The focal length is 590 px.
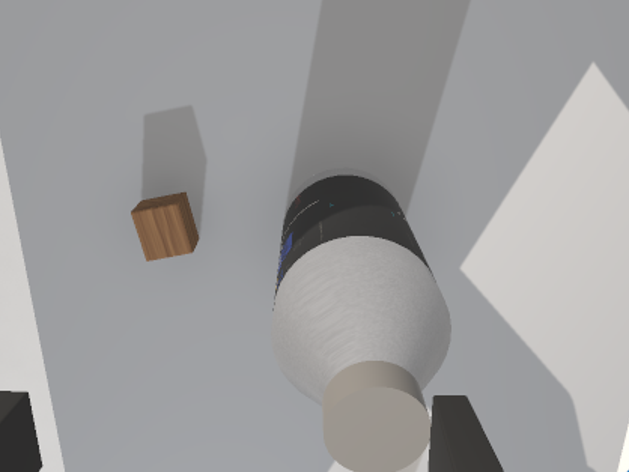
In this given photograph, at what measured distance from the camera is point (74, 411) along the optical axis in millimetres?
364

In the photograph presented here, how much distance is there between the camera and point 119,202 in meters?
0.317

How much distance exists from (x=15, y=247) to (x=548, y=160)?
29.2cm

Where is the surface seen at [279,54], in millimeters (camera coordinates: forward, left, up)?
(291, 17, 89)

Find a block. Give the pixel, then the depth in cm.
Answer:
[166, 226], 29.9 cm

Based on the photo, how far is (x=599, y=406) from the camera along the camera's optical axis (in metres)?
0.367

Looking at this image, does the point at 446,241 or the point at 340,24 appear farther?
the point at 446,241

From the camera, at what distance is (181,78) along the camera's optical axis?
294 millimetres

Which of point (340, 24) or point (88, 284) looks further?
point (88, 284)

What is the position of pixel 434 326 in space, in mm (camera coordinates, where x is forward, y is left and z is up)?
(196, -40, -30)

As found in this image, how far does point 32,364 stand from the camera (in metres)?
0.352

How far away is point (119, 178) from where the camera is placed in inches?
12.28

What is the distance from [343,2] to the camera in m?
0.283

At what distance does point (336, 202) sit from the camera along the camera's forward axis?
0.257 m

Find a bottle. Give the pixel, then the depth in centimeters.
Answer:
(358, 319), 18.4 centimeters

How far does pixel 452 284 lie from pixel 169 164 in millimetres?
170

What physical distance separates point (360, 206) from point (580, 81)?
14.0 cm

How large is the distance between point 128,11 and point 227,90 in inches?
2.31
